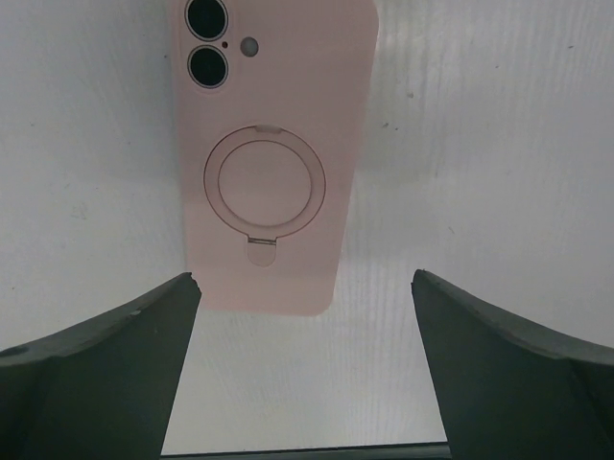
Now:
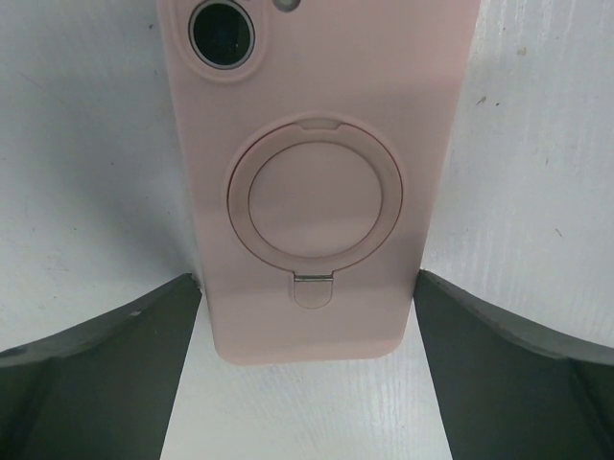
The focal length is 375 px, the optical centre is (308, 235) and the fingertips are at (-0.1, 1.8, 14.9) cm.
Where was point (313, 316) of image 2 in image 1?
[262, 272]
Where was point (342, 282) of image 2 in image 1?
[282, 247]
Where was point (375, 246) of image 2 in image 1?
[307, 221]
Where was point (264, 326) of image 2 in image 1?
[225, 275]
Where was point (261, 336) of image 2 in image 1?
[222, 284]
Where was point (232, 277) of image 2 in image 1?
[204, 232]
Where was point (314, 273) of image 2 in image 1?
[262, 237]
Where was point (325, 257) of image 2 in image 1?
[271, 226]
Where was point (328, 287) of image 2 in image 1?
[272, 250]
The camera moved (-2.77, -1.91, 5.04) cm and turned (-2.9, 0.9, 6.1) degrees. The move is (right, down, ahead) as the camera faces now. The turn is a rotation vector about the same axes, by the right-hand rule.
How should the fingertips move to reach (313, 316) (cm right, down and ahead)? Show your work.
Match in image 1: (262, 272)
Lens distortion: small
Corrected for the turn = (262, 272) rotated by (2.9, -0.9, -6.1) degrees = (259, 258)
Disparity in y = 258 − 316 = -58 px
Pixels from centre = 258 − 235 = 23 px
Depth = (focal length × move down − pixels from centre × move ahead) / disparity = (375 × (-1.91) − 23 × 5.04) / (-58) = (-716.25 − 115.92) / (-58) = -832.17 / (-58) = 14.3 cm
Right of the camera = (x − centre x) × depth / focal length = (313 − 308) × 14.3 / 375 = 0.2 cm
Down from the camera = (y − centre y) × depth / focal length = (316 − 235) × 14.3 / 375 = 3.1 cm
Offset = (right, down, depth) − fingertips = (0.2, 3.1, 14.3) − (-0.1, 1.8, 14.9) = (0.3, 1.3, -0.6) cm
Between the fingers? yes
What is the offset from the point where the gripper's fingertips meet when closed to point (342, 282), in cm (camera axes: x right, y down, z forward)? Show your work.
Match in image 1: (282, 247)
Lens distortion: small
Corrected for the turn = (282, 247) rotated by (2.9, -0.9, -6.1) degrees = (277, 231)
Disparity in x = 277 − 342 = -65 px
Pixels from centre = 277 − 308 = -31 px
Depth = (focal length × move right − pixels from centre × move ahead) / disparity = (375 × (-2.77) − (-31) × 5.04) / (-65) = (-1038.75 − (-156.24)) / (-65) = -882.51 / (-65) = 13.6 cm
Right of the camera = (x − centre x) × depth / focal length = (342 − 308) × 13.6 / 375 = 1.2 cm
Down from the camera = (y − centre y) × depth / focal length = (282 − 235) × 13.6 / 375 = 1.7 cm
Offset = (right, down, depth) − fingertips = (1.2, 1.7, 13.6) − (-0.1, 1.8, 14.9) = (1.3, -0.1, -1.3) cm
Between the fingers? maybe
